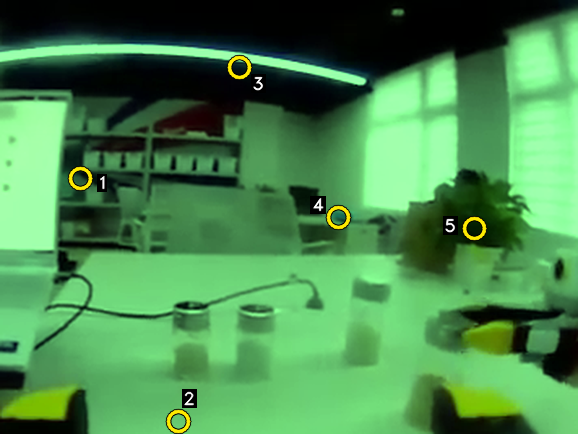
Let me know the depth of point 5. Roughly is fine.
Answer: roughly 1.0 m
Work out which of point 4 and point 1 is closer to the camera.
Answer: point 4
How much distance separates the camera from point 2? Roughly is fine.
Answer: roughly 0.3 m
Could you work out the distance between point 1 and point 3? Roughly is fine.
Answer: roughly 3.1 m
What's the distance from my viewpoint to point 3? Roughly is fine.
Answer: roughly 5.1 m
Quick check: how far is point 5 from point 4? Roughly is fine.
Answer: roughly 2.8 m
